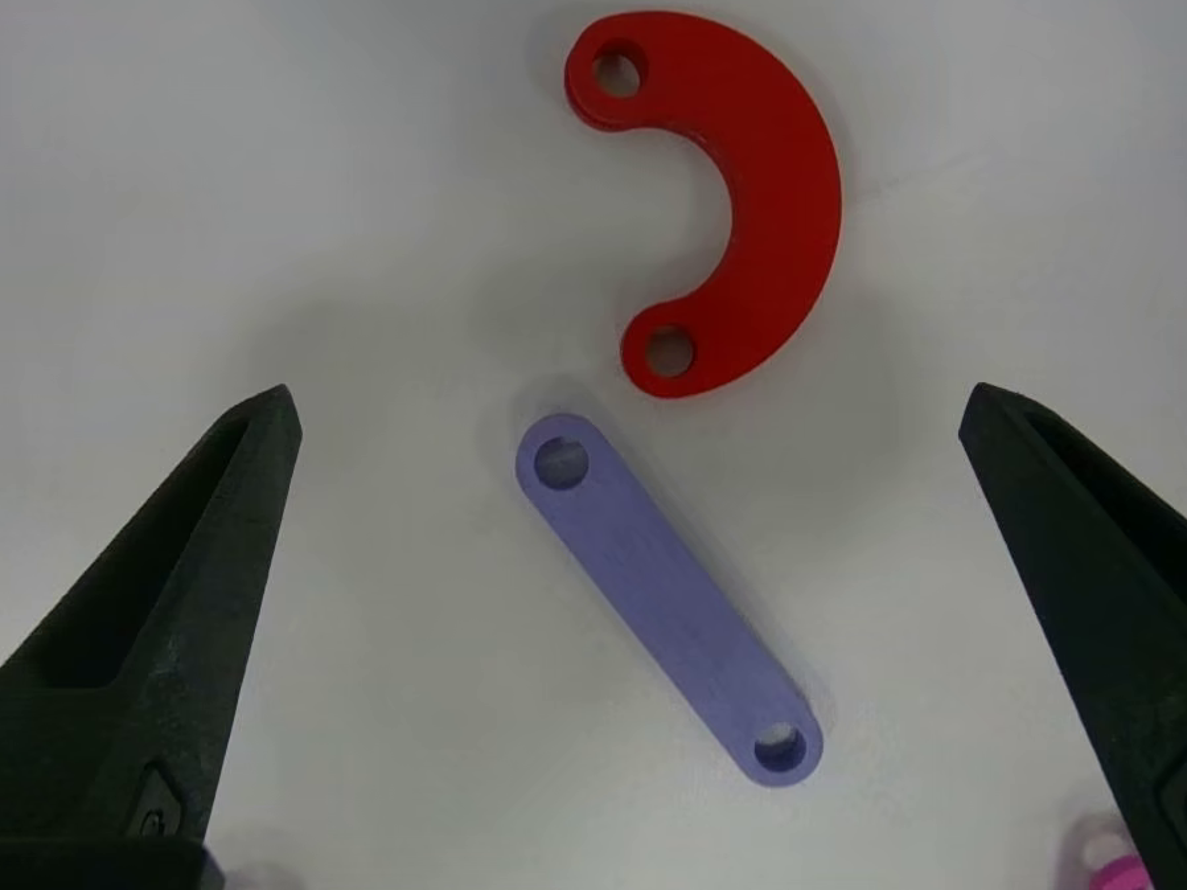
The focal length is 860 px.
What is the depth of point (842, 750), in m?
0.174
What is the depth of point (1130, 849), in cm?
17.6
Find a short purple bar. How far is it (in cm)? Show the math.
Pixel: (669, 597)
Opposite edges: (533, 423), (806, 777)
Size in pixels = √((806 − 533)² + (777 − 423)²) = 447 px
Actual size ≈ 8.8 cm
Distance = focal length × actual size ÷ size in pixels = 860 × 8.8 ÷ 447 = 16.9 cm
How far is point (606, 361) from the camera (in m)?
0.165
